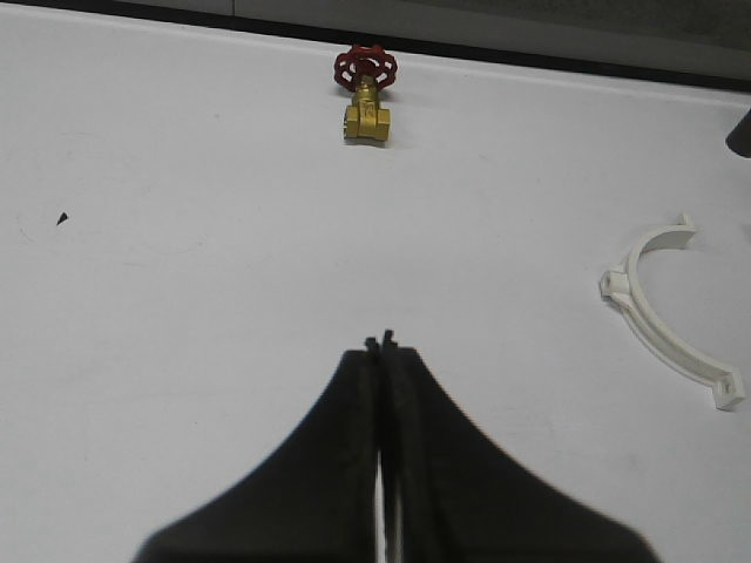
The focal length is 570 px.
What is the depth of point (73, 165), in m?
0.398
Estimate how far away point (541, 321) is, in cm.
38.3
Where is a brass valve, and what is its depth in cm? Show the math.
Pixel: (364, 69)
Endpoints: (365, 48), (365, 136)
Span in the image = 136 - 48 = 88 px
Actual span ≈ 7.2 cm
Distance from the camera = focal length * actual span / span in the image = 570 * 7.2 / 88 = 46.6 cm
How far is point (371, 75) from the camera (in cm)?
47.5
